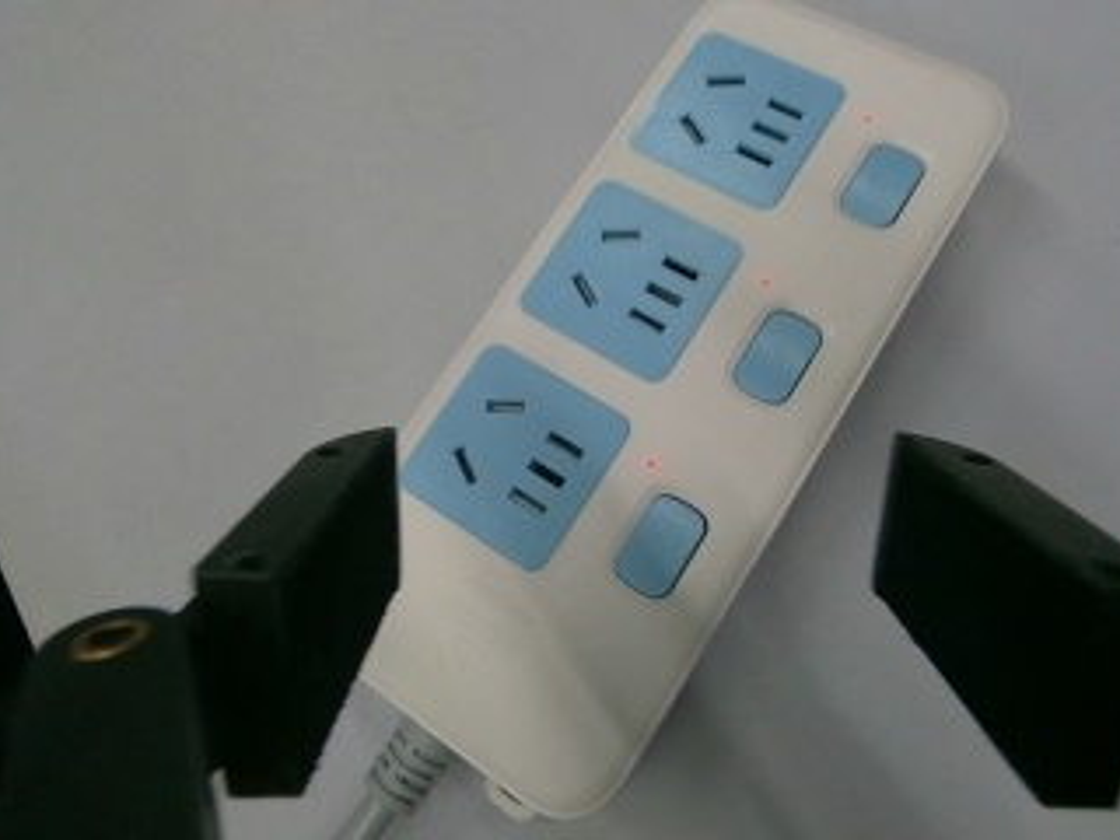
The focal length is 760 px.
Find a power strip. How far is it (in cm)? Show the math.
Location: (610, 439)
Edges: (499, 299), (803, 479)
Span in pixels = √((803 - 499)² + (479 - 299)²) = 353 px
Real span ≈ 6.8 cm
Depth = focal length × real span / span in pixels = 760 × 6.8 / 353 = 14.6 cm
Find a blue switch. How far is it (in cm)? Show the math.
Location: (670, 533)
Edges: (635, 590), (685, 506)
Span in pixels = √((685 - 635)² + (590 - 506)²) = 98 px
Real span ≈ 1.8 cm
Depth = focal length × real span / span in pixels = 760 × 1.8 / 98 = 14.0 cm
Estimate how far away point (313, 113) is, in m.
0.212
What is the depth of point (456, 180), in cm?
19.8
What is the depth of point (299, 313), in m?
0.195
